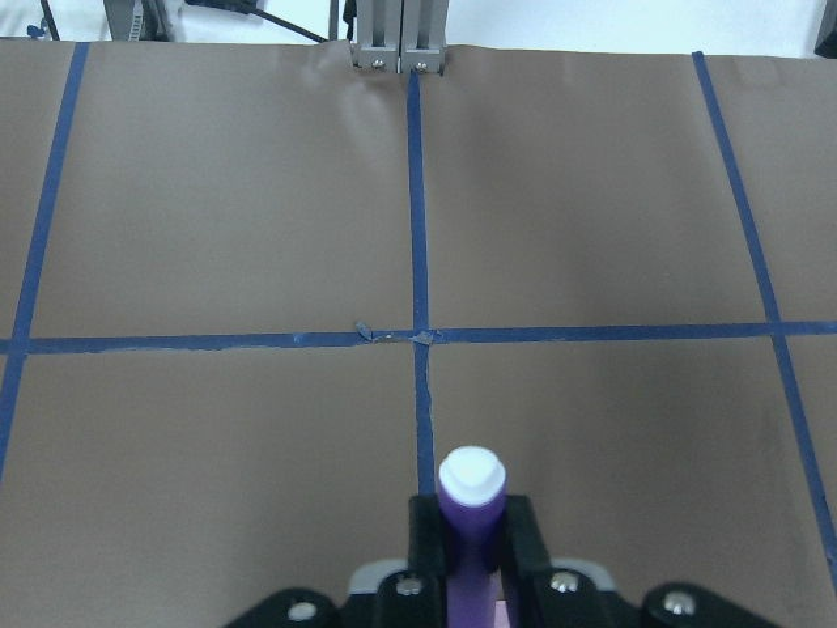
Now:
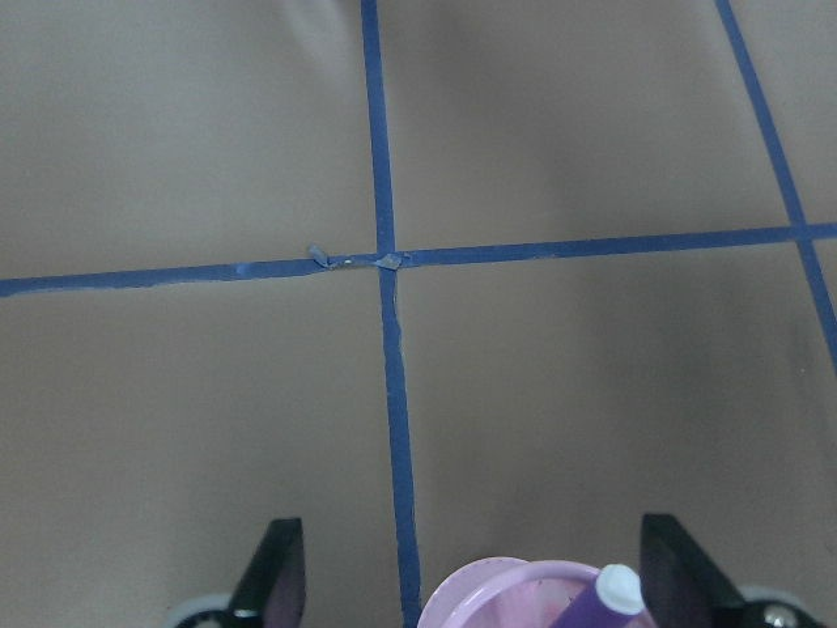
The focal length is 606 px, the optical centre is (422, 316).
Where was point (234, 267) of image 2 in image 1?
[292, 336]
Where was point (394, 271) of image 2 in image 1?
[427, 346]
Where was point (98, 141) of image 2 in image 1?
[178, 220]
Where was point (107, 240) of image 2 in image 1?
[184, 307]
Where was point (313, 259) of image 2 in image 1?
[358, 333]
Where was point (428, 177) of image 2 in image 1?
[459, 264]
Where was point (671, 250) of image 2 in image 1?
[664, 339]
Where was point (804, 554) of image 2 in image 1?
[767, 610]
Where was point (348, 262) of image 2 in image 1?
[388, 336]
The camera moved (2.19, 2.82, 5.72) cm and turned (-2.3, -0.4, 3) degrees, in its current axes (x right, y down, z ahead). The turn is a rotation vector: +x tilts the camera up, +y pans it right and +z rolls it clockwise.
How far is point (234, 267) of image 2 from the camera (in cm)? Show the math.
In image 1: (292, 336)
Lens distortion: small
With the camera's turn undone = (292, 336) rotated by (2.3, 0.4, -3) degrees = (297, 318)
Shift in x = 297 - 234 = 63 px
Pixels from centre = 297 - 422 = -125 px
Depth = (focal length · move right - pixels from centre · move ahead) / shift = (606 · 2.19 - (-125) · 5.72) / 63 = (1327.14 - (-715)) / 63 = 2042.14 / 63 = 32.4 cm
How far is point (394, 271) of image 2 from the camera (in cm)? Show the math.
In image 1: (427, 346)
Lens distortion: small
With the camera's turn undone = (427, 346) rotated by (2.3, 0.4, -3) degrees = (432, 321)
Shift in y = 321 - 271 = 50 px
Pixels from centre = 321 - 316 = 5 px
Depth = (focal length · move down - pixels from centre · move ahead) / shift = (606 · 2.82 - 5 · 5.72) / 50 = (1708.92 - 28.6) / 50 = 1680.32 / 50 = 33.6 cm
